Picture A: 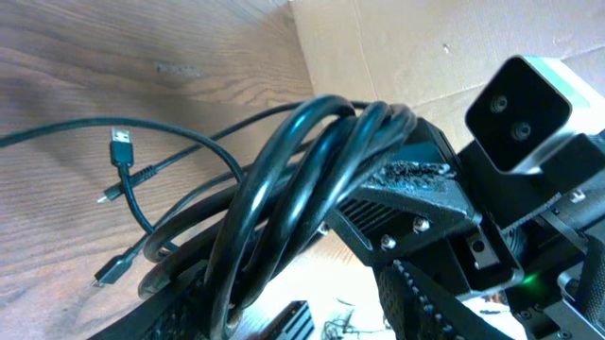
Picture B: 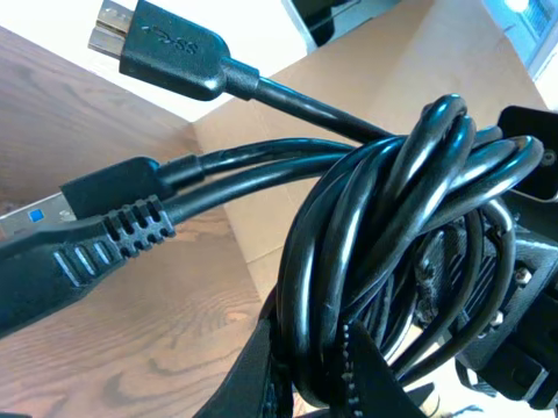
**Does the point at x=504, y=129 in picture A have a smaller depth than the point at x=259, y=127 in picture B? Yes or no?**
Yes.

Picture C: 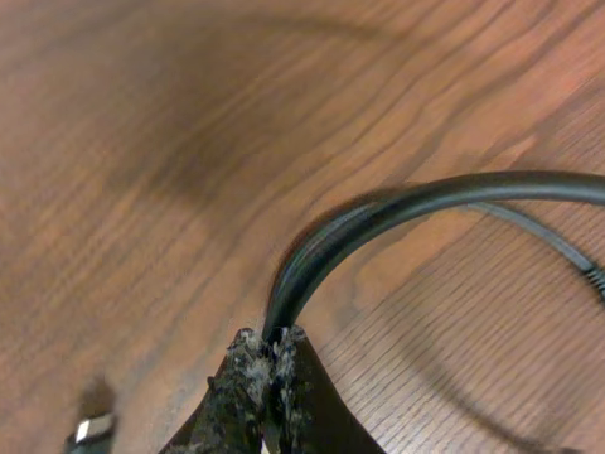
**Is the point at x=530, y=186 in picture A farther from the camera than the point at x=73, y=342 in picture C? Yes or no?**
No.

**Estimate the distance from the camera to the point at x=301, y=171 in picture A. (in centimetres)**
Roughly 7.5 cm.

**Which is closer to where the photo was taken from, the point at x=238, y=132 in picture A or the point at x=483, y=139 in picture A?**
The point at x=483, y=139 in picture A.

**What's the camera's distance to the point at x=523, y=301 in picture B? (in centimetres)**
Roughly 15.2 cm.

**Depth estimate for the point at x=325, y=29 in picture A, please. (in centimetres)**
Roughly 87.4 cm.

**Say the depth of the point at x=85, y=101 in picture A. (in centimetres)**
Roughly 32.5 cm.

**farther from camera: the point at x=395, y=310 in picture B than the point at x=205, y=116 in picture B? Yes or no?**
No.

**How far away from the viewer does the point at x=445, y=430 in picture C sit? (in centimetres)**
Roughly 20.5 cm.

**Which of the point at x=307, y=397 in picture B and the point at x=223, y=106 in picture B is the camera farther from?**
The point at x=223, y=106 in picture B.

